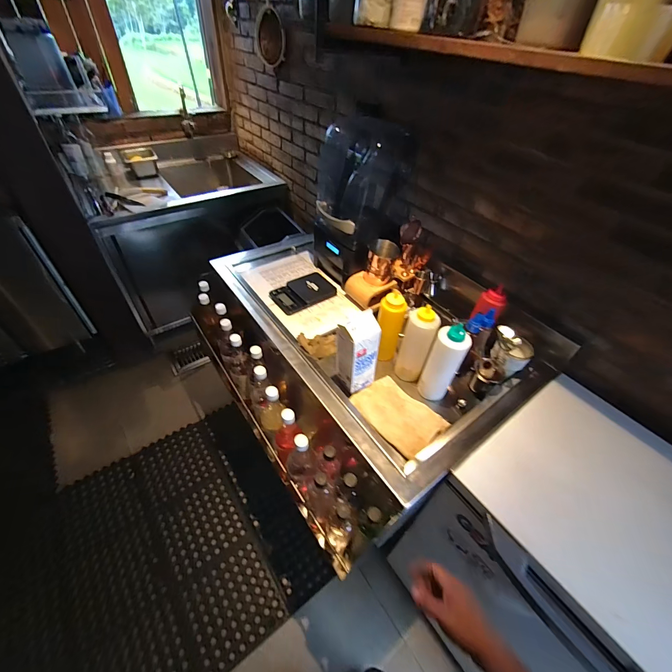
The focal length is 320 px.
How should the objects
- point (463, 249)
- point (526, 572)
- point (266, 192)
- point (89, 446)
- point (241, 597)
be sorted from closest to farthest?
point (526, 572) → point (463, 249) → point (241, 597) → point (89, 446) → point (266, 192)

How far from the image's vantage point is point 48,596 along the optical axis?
106.6 cm

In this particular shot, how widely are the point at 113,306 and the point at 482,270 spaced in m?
1.681

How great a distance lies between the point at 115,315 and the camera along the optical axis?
5.342 ft

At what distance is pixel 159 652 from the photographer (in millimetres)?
998

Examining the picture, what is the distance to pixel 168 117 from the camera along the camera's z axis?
5.449ft

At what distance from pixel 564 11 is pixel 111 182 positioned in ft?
6.136

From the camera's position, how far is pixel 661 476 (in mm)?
681

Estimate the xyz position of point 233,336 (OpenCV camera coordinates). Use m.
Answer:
(-0.304, 0.001, 0.941)

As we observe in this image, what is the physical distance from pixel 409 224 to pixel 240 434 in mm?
1164

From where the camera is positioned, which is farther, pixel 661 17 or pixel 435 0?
pixel 435 0

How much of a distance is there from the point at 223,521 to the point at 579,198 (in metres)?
1.549

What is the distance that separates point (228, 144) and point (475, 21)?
1686 mm

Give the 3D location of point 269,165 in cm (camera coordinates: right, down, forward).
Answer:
(-36.9, -94.6, 176.4)

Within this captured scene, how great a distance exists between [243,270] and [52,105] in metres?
0.819

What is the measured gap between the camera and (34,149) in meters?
1.062

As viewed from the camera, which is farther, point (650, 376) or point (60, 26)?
point (60, 26)

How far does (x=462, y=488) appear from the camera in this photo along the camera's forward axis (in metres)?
0.651

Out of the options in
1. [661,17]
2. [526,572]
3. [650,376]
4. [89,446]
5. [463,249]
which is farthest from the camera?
[89,446]

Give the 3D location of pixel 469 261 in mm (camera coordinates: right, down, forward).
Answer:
(418, -232, 997)

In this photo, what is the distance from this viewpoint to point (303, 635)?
1.056 m

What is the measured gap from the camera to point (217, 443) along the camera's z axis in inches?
58.08
